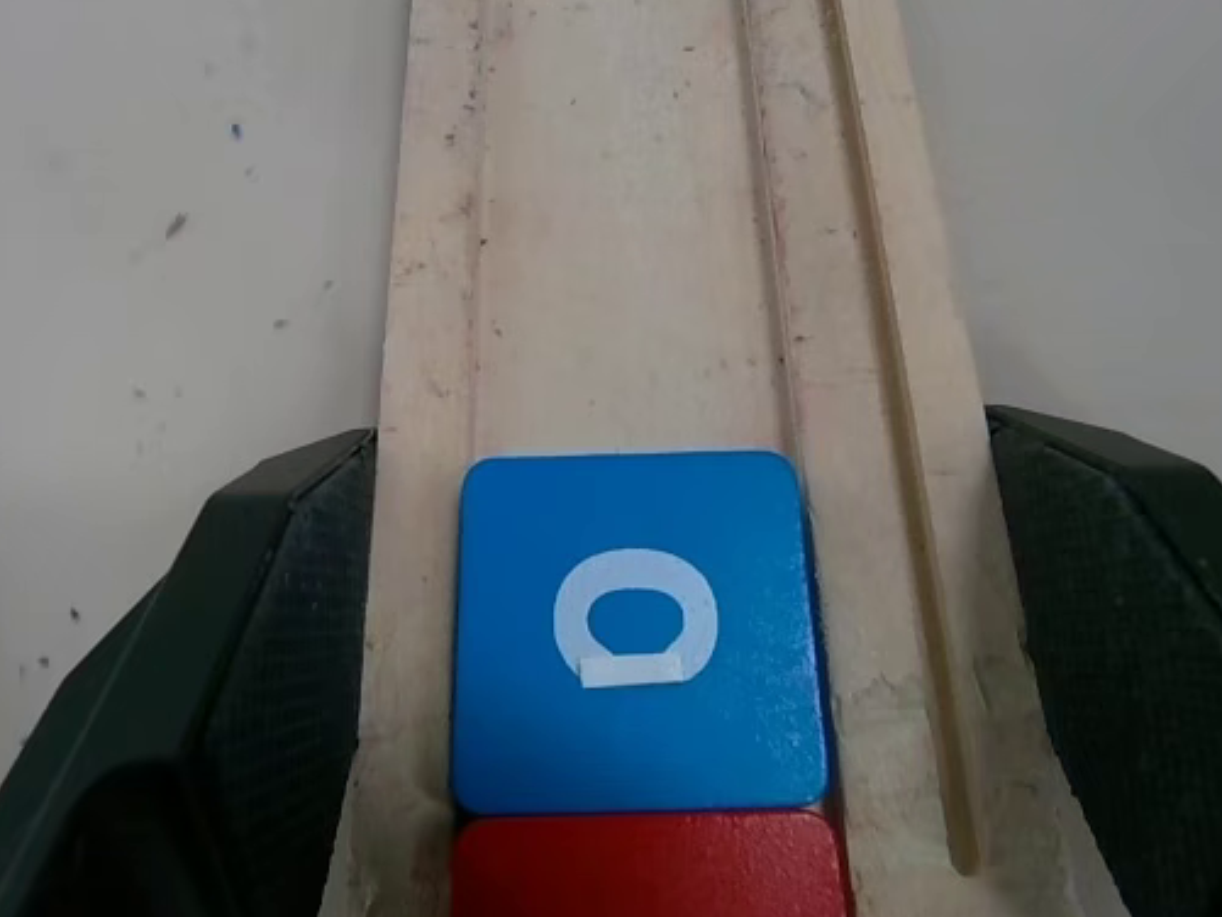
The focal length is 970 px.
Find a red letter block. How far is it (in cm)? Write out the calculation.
Position in the image: (650, 901)
Endpoints: (454, 896), (842, 896)
Apparent span = 842 - 454 = 388 px
Physical span: about 3.0 cm
Depth = focal length * physical span / apparent span = 970 * 3.0 / 388 = 7.5 cm
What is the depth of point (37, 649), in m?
0.09
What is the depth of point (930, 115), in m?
0.11
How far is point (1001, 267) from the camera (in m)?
0.10
